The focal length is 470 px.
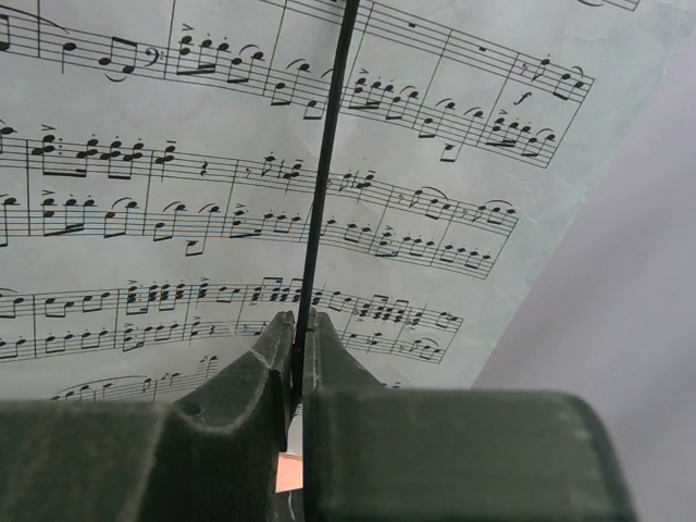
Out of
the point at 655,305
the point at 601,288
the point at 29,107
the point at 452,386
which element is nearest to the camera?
the point at 29,107

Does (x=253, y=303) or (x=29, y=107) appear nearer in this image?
(x=29, y=107)

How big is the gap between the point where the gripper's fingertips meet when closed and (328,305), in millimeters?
17

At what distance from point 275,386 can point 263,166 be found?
0.204 ft

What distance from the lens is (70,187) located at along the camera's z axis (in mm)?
110

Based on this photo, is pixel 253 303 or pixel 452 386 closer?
pixel 253 303

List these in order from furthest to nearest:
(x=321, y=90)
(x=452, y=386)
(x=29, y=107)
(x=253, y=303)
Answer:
1. (x=452, y=386)
2. (x=253, y=303)
3. (x=321, y=90)
4. (x=29, y=107)

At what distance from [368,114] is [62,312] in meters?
0.102

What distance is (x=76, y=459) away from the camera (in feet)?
0.096

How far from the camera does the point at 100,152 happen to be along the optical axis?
0.109m

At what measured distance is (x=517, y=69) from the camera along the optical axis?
0.427 feet

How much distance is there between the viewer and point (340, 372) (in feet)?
0.306

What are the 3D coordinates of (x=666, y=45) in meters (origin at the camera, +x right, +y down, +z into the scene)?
(0.086, -0.058, 0.132)

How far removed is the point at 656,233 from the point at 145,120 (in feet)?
1.323

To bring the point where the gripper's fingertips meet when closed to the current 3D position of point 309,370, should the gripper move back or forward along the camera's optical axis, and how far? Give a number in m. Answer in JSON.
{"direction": "back", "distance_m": 0.053}

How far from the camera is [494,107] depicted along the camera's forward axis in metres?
0.135

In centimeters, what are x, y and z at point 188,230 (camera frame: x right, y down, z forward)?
(-4.5, -0.9, 13.1)

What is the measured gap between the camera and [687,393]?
35.0cm

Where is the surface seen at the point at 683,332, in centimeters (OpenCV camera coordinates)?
(24.8, 5.3, 35.9)

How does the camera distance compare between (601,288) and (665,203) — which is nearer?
(665,203)

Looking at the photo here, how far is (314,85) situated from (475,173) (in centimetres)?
5.7

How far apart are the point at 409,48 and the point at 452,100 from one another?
0.066ft

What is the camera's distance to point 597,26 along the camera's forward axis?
12.8 centimetres

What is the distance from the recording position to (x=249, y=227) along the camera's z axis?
137mm

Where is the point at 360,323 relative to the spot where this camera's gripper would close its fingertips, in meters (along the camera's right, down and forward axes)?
(0.020, 0.003, 0.021)

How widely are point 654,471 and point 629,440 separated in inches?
1.00

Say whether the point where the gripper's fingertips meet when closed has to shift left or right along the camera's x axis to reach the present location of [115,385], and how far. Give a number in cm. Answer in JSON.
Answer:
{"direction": "left", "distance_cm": 6.3}
